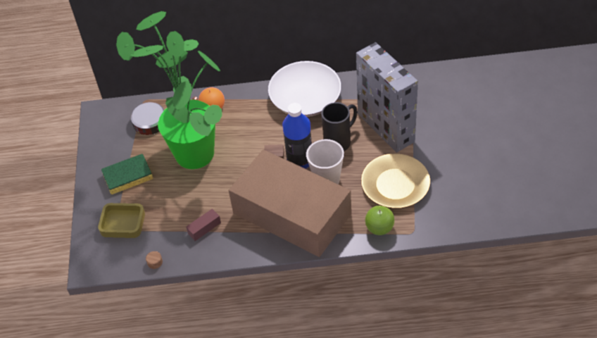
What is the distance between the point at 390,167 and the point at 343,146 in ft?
0.40

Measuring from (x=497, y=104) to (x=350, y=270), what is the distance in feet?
2.65

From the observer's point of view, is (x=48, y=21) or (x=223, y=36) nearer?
(x=223, y=36)

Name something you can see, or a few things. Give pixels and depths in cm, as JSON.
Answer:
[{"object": "cup", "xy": [326, 158], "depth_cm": 216.2}, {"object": "tray", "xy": [121, 220], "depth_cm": 213.8}]

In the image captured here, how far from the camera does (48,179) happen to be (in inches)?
124.40

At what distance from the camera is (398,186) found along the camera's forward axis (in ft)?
7.03

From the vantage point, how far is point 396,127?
2141 millimetres

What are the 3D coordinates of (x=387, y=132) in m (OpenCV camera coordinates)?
(0.210, -0.087, 2.197)

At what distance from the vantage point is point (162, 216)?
2141 mm

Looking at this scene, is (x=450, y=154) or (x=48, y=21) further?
(x=48, y=21)

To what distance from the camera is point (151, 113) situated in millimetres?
2296

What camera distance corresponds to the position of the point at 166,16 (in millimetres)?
2499

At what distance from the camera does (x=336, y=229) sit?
6.763 feet

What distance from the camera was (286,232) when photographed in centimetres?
204.7

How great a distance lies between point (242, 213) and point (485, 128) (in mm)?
625

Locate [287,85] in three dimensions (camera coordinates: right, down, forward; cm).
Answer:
(-2.8, -21.1, 235.8)

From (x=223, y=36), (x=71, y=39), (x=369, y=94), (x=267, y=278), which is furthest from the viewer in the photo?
(x=71, y=39)

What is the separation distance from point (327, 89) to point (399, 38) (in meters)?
0.41
